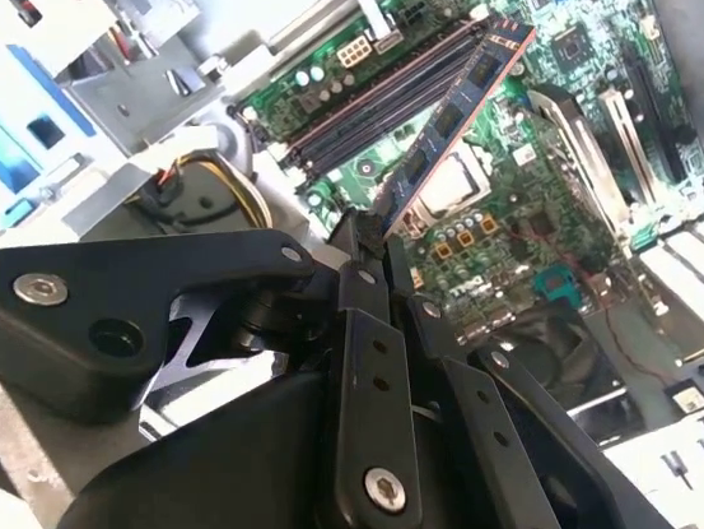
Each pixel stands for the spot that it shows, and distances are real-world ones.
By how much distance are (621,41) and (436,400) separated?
30.7cm

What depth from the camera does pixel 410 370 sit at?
4.20 inches

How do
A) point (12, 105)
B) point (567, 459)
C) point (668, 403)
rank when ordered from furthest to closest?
point (668, 403)
point (12, 105)
point (567, 459)

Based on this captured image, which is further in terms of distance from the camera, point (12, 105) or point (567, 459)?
point (12, 105)

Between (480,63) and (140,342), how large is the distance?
0.393 feet

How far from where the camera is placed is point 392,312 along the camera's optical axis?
0.408ft

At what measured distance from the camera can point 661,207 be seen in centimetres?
35.7

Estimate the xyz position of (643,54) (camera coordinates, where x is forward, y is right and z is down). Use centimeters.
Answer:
(30.9, 18.0, -13.0)

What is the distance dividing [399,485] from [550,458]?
44mm

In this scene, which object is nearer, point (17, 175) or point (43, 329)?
point (43, 329)

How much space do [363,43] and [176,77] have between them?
0.119 metres

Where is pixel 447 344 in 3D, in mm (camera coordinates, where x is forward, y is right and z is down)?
(112, 21, 18)

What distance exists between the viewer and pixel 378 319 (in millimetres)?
106

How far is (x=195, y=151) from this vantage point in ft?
1.110

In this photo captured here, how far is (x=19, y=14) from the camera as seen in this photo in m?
0.174

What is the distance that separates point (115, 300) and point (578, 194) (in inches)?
11.60

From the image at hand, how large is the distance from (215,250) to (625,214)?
0.266 meters

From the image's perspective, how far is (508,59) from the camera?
0.134 metres

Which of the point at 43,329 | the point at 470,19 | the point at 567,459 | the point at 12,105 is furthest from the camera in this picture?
the point at 470,19

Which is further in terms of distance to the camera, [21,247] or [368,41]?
[368,41]

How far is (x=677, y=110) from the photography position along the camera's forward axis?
32.6 cm

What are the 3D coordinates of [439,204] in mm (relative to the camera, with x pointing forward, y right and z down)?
(354, 62, -42)

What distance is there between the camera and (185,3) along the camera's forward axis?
0.862 feet
